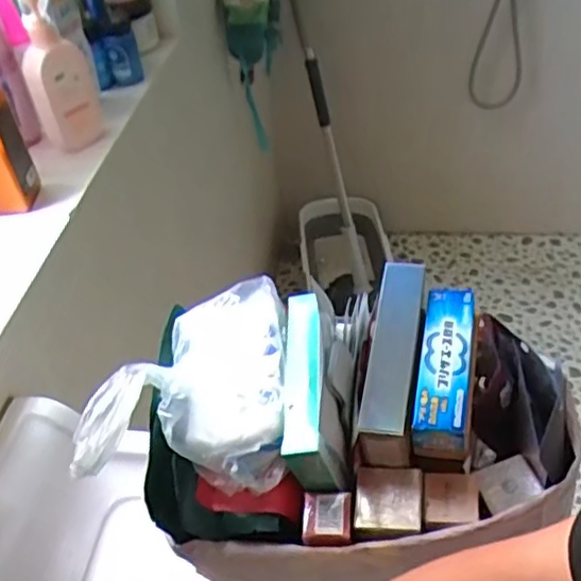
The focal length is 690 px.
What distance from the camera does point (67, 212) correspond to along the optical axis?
78.6 centimetres

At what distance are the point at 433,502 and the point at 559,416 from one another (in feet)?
0.311

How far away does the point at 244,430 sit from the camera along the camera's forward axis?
1.395ft

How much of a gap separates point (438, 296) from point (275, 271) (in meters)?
1.632

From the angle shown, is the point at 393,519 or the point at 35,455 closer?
the point at 393,519

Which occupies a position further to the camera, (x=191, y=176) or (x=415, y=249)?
(x=415, y=249)

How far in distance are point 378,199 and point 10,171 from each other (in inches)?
72.78

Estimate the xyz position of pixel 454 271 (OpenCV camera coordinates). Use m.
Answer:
(0.512, -0.060, 2.144)

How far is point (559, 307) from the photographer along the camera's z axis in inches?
77.58

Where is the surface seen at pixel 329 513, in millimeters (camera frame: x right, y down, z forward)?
(24, 137, 419)

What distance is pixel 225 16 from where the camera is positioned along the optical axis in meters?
1.434

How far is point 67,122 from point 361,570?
681mm

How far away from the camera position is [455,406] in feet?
1.325

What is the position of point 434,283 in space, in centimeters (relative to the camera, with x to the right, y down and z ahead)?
(43.6, -2.2, 206.6)

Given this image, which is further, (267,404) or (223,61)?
(223,61)

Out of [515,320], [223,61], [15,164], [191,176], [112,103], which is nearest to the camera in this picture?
[15,164]

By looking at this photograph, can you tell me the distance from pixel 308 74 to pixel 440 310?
4.341ft

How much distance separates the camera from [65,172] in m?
0.873

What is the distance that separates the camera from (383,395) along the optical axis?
41.7cm

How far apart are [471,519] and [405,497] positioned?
41 mm

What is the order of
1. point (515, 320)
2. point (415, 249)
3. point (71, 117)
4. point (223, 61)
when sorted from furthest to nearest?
point (415, 249) > point (515, 320) > point (223, 61) > point (71, 117)

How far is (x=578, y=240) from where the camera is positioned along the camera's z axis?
7.247 ft

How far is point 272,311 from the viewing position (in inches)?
18.47
